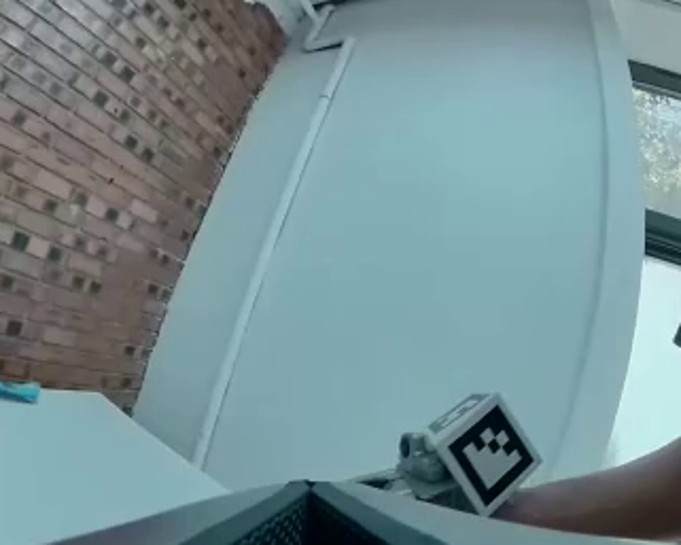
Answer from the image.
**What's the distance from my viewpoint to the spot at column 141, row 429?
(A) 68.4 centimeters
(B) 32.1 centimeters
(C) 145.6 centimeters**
A

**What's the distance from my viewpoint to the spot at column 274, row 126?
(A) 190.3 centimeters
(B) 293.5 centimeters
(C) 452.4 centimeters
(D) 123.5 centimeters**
D

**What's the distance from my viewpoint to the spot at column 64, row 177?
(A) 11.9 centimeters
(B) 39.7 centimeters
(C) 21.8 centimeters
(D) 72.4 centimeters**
D

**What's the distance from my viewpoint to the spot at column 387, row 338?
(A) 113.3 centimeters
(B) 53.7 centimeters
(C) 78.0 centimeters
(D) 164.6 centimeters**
C

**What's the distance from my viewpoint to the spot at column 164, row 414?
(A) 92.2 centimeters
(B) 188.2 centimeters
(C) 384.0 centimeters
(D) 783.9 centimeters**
A

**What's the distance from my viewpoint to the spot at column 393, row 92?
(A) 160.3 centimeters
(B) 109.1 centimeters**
B

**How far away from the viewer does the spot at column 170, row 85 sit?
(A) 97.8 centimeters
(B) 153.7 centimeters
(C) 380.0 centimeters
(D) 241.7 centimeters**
A

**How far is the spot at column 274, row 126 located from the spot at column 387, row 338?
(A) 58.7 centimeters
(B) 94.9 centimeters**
B

